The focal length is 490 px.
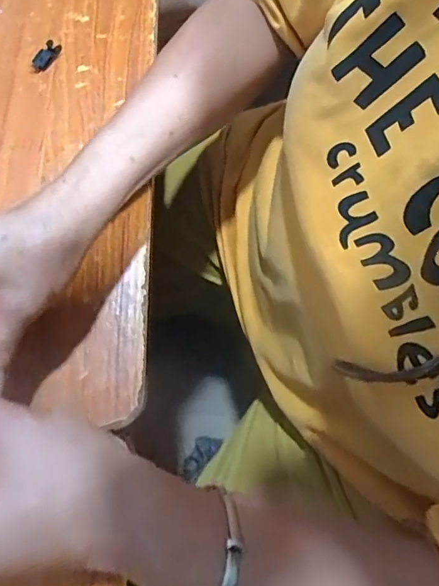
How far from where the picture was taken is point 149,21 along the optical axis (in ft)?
1.295

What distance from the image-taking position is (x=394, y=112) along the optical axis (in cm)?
22.1

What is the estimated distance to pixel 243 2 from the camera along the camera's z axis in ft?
0.974

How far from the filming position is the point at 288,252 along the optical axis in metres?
0.333

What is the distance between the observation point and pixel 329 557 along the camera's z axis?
11.24 inches

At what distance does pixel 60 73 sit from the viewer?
0.384 meters

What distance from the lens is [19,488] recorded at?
24.1 centimetres

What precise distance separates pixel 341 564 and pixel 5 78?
15.80 inches

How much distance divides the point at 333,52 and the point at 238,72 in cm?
9.8

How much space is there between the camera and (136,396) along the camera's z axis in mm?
351

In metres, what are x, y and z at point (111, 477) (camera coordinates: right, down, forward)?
(-0.050, 0.075, 0.257)

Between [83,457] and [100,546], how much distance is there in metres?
0.034

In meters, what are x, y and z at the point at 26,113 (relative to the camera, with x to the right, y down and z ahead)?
(-0.162, -0.151, 0.377)

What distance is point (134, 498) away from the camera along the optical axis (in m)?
0.261

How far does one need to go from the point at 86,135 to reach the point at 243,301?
7.88 inches

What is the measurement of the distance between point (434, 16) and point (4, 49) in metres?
0.363

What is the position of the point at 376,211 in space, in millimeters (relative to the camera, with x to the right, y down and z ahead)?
(77, -44, 242)
